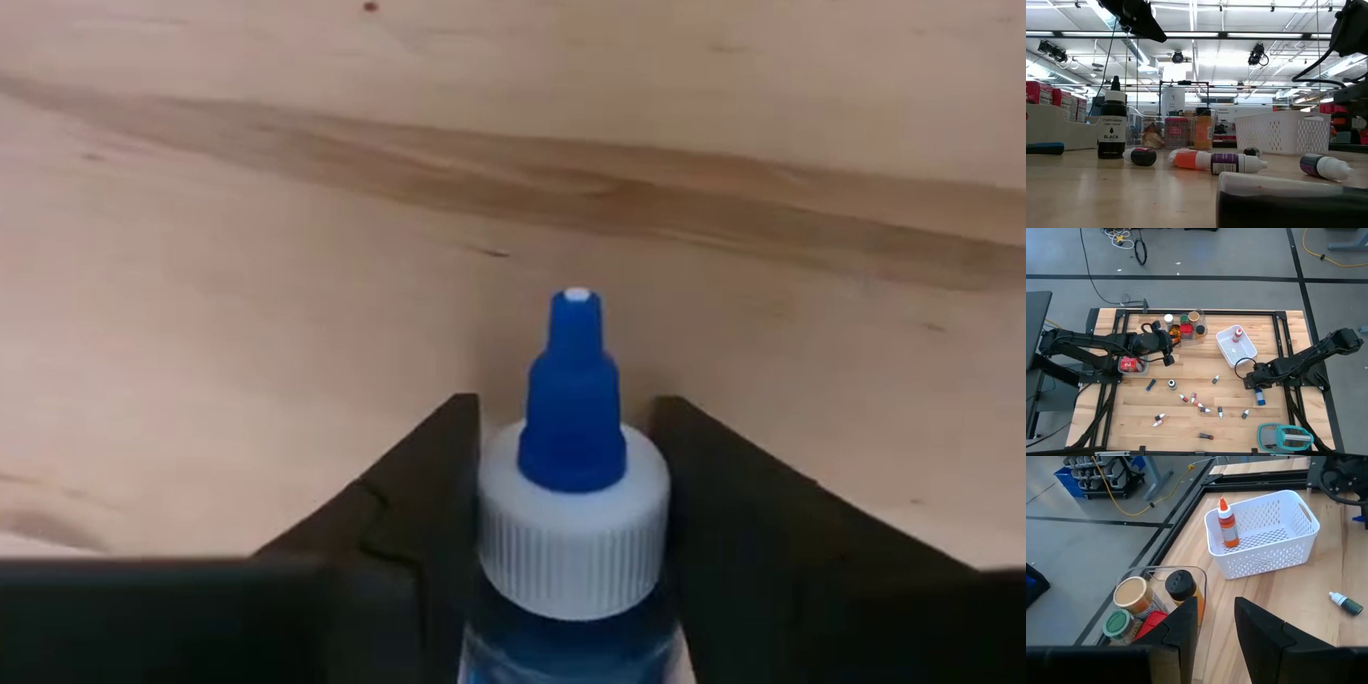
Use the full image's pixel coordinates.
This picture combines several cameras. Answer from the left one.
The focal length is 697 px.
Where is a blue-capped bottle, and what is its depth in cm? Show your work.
Position in the image: (569, 476)
Opposite edges: (480, 486), (667, 486)
Size in pixels = 667 − 480 = 187 px
Actual size ≈ 2.3 cm
Distance from the camera = focal length × actual size ÷ size in pixels = 697 × 2.3 ÷ 187 = 8.6 cm
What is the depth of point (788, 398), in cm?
10.0
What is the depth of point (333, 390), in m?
0.110
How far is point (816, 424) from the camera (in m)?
0.101
